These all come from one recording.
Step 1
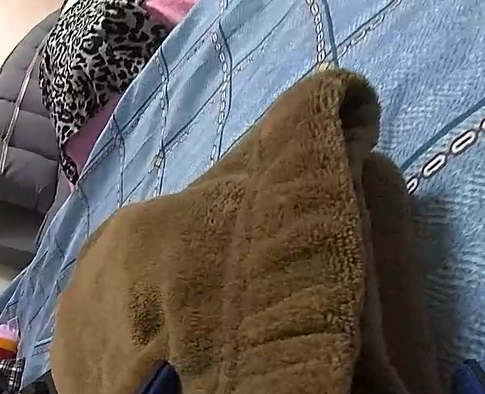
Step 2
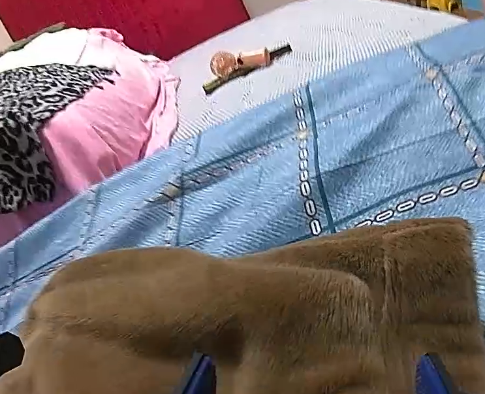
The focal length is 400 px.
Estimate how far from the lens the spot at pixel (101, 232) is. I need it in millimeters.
396 mm.

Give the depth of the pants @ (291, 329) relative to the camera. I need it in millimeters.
134 mm.

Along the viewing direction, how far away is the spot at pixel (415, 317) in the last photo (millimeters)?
121 mm.

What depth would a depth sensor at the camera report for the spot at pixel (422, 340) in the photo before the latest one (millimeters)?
115 mm.

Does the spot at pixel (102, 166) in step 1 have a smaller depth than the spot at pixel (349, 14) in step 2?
Yes.

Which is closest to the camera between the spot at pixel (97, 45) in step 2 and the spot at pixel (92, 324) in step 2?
The spot at pixel (92, 324) in step 2.

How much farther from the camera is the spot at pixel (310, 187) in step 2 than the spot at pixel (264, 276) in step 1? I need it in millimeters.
190 mm.

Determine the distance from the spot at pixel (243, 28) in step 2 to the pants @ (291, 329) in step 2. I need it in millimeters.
2312 mm.

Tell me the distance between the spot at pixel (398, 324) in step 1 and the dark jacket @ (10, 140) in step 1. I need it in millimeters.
1756 mm.

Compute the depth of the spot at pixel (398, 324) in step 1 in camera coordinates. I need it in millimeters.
117 mm.

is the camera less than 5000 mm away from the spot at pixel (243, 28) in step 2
Yes.

